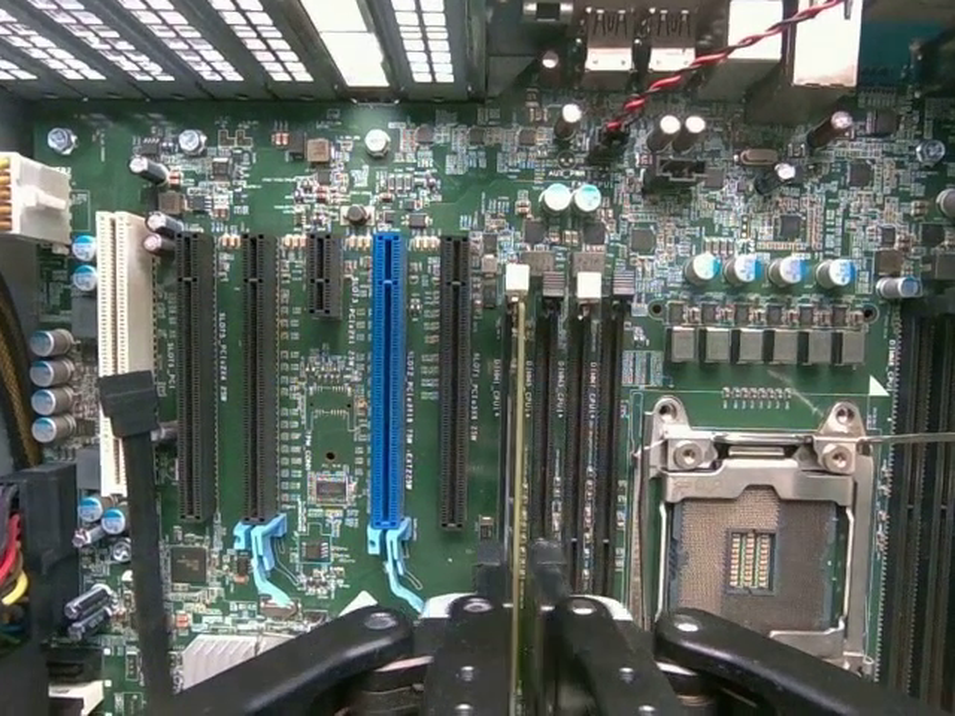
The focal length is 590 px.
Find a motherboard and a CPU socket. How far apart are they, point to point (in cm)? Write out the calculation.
Motherboard: at (342, 178), depth ≈ 18.5 cm
CPU socket: at (754, 552), depth ≈ 18.7 cm
Gap in the image plane ≈ 17.7 cm
Depth gap = 18.7 − 18.5 = 0.2 cm
Distance = √(gap in the image plane² + depth gap²) = √(17.7² + 0.2²) = 17.7 cm
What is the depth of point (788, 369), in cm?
18.5
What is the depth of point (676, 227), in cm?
18.4
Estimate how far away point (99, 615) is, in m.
0.191
